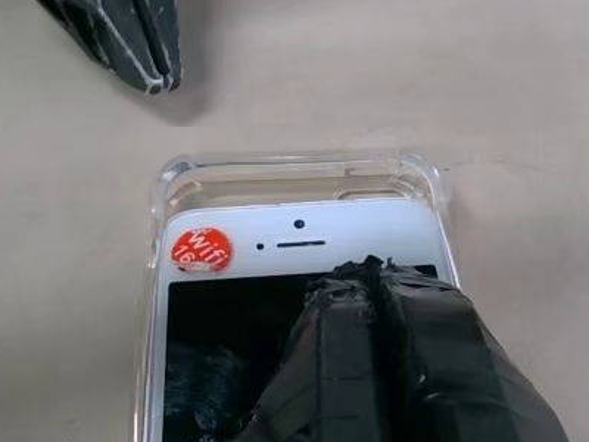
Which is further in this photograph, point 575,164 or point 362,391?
point 575,164

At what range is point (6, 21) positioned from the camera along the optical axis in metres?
0.13

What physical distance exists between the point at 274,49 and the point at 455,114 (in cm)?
4.1

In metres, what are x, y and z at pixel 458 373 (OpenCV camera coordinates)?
(0.018, 0.017, 0.062)

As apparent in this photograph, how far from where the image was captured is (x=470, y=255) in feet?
0.35

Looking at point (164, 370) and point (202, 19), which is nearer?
point (164, 370)

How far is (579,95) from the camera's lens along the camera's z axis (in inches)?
4.86

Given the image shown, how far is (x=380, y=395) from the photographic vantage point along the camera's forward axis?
0.203 ft

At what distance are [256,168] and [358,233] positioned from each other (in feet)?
0.08

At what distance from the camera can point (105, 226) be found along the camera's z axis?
0.11m

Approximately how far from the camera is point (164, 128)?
119 millimetres

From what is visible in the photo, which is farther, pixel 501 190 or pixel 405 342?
pixel 501 190

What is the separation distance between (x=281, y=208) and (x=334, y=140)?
2.0 centimetres

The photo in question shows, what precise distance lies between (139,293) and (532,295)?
2.79 inches

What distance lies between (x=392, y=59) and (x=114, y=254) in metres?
0.07

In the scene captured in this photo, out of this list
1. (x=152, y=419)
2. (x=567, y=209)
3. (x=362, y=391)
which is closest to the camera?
(x=362, y=391)

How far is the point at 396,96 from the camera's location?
12.4 centimetres

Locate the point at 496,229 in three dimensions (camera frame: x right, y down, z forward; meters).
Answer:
(0.039, 0.002, 0.110)

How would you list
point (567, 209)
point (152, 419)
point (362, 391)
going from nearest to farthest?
point (362, 391)
point (152, 419)
point (567, 209)

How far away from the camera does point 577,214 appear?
0.362 ft

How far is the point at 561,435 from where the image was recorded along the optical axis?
60mm

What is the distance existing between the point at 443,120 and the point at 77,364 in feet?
0.28

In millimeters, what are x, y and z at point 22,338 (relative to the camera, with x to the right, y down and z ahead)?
(-47, 20, 101)
